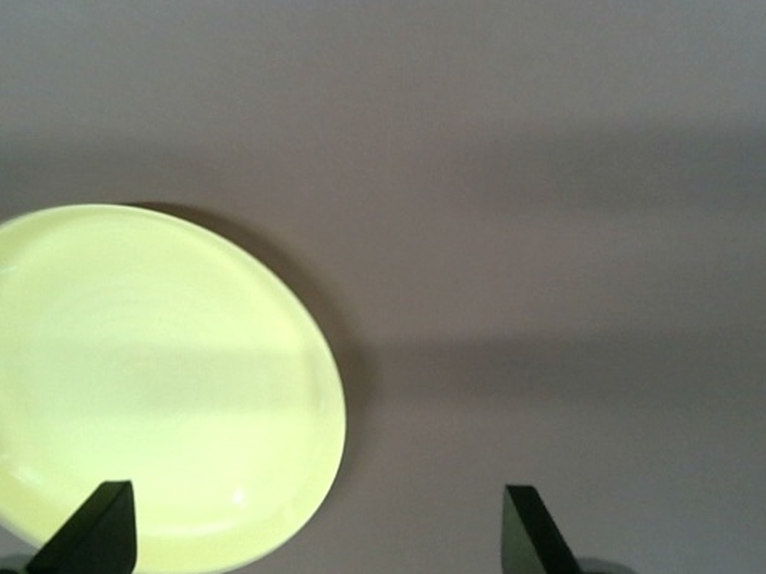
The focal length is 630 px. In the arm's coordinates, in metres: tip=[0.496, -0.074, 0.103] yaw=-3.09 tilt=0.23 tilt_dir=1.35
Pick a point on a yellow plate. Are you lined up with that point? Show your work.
Yellow plate: pixel (99, 344)
Where the gripper would land: (355, 326)
Error right in the picture ≈ -0.113 m
Error up in the picture ≈ -0.009 m
Picture right, in the arm's axes = (cos(yaw), sin(yaw)) = (cos(-3.09), sin(-3.09)) = (-0.999, -0.052)
Picture up, in the arm's axes = (-sin(yaw), cos(yaw)) = (0.052, -0.999)
Move = error right × picture right + error up × picture up = -0.113 × (-0.999, -0.052) + (-0.009) × (0.052, -0.999) = (0.112, 0.015) m
Target = tip + move = (0.496, -0.074) + (0.112, 0.015) = (0.608, -0.059) m
Length of the move = √(0.112² + 0.015²) = 0.113 m
Lined up (within 0.02 m)? 0.113 ≥ 0.02, so no
